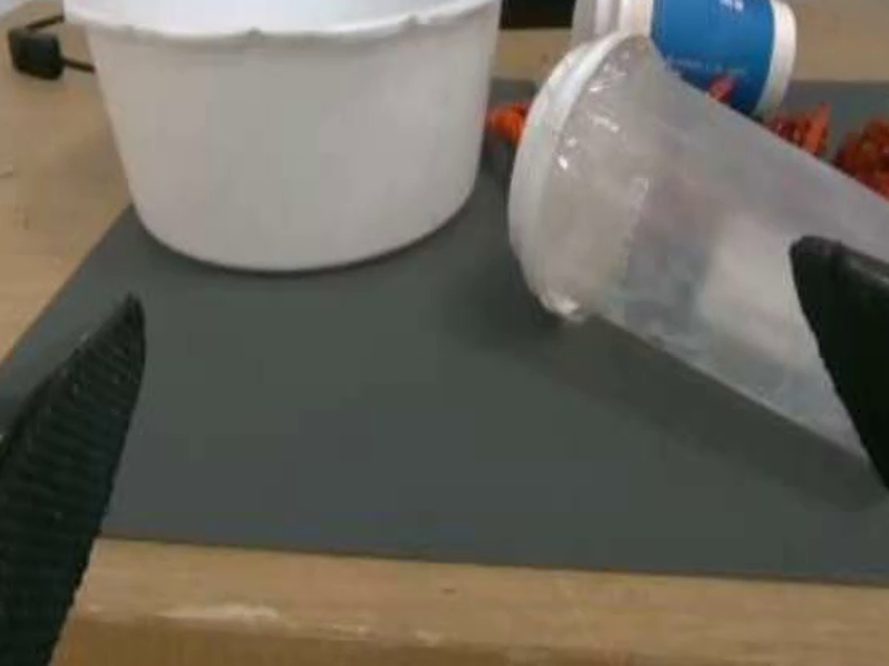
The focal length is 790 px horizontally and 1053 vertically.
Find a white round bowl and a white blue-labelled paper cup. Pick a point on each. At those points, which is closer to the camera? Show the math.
White round bowl: at (302, 90), depth ≈ 31.7 cm
White blue-labelled paper cup: at (695, 23), depth ≈ 46.0 cm
Compare the depths: 31.7 < 46.0
Answer: white round bowl
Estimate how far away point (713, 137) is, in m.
0.263
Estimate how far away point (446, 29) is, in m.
0.335
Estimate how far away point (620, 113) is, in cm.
27.2
